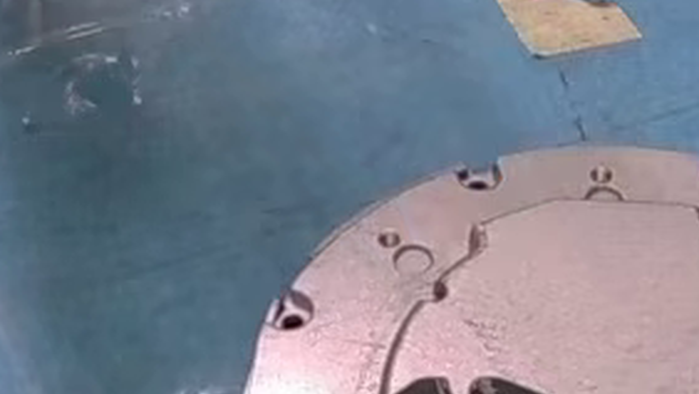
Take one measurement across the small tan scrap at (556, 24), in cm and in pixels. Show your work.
Physical size: about 3.0 cm
Opposite edges: (504, 16), (638, 38)
Size in pixels = sqrt((638 - 504)^2 + (38 - 16)^2) = 136 px
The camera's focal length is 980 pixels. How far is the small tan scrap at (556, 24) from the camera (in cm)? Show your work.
Depth = focal length * physical size / size in pixels = 980 * 3.0 / 136 = 21.6 cm
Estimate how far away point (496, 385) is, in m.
0.102
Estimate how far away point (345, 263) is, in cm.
13.5
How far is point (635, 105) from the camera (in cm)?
20.1
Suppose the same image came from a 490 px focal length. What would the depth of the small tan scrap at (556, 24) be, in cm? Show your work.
Depth = focal length * physical size / size in pixels = 490 * 3.0 / 136 = 10.8 cm
